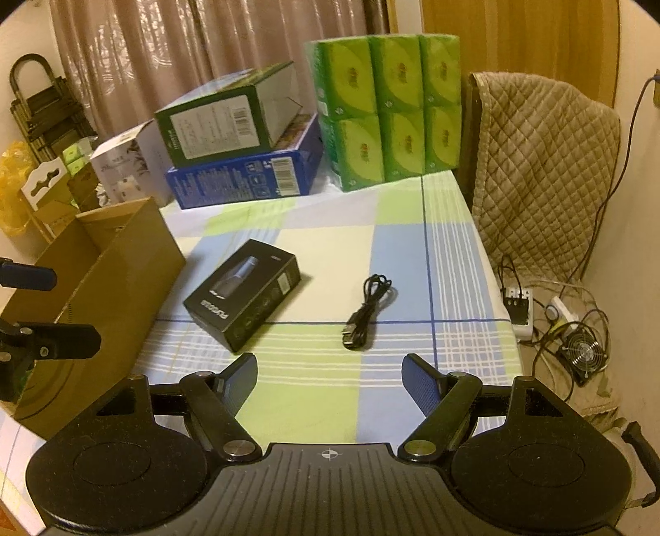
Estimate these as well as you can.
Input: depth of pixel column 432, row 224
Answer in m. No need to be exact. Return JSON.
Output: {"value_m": 0.43}
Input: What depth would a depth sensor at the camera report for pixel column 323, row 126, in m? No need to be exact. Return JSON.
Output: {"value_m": 0.47}
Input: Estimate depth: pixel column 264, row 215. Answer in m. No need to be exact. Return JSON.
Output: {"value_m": 0.50}
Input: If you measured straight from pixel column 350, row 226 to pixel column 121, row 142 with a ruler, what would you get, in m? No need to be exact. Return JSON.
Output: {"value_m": 0.50}
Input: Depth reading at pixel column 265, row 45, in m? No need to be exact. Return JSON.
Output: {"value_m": 1.08}
